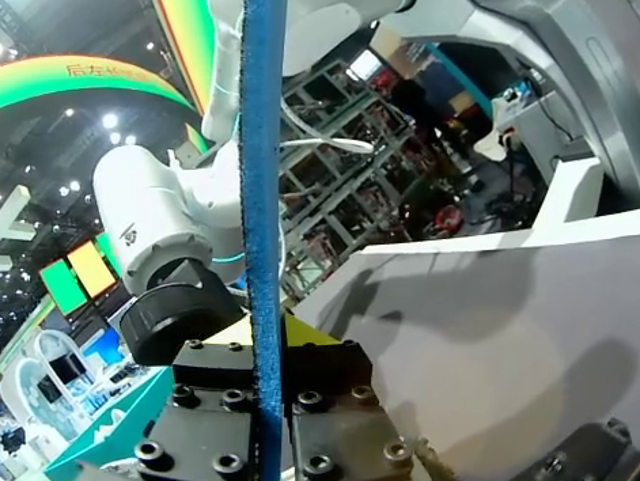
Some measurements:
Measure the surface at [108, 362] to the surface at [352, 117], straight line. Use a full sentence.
The distance of the surface at [108, 362] from the surface at [352, 117] is about 5.77 m.
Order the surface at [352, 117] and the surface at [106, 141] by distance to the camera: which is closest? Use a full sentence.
In the comparison between the surface at [352, 117] and the surface at [106, 141], the closer to the camera is the surface at [352, 117].
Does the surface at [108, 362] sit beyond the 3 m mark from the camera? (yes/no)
Yes
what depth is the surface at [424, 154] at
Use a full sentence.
The depth of the surface at [424, 154] is 2.82 m.
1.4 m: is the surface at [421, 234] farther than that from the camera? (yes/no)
Yes
